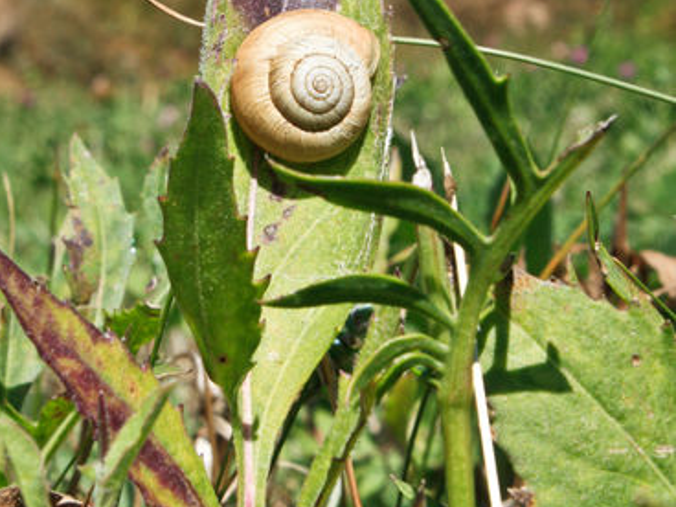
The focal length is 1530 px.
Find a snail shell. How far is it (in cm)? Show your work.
Position in the image: (305, 83)
Edge pixels: (267, 149), (344, 17)
Size in the image = √((344 - 267)² + (149 - 17)²) = 153 px
Real size ≈ 1.7 cm
Depth = focal length × real size / size in the image = 1530 × 1.7 / 153 = 17.0 cm
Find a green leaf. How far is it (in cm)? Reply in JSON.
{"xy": [289, 221], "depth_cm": 16.9}
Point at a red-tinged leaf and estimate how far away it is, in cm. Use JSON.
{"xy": [112, 397], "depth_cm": 15.0}
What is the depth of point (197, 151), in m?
0.148
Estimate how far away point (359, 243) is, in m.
0.166
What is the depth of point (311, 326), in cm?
16.4
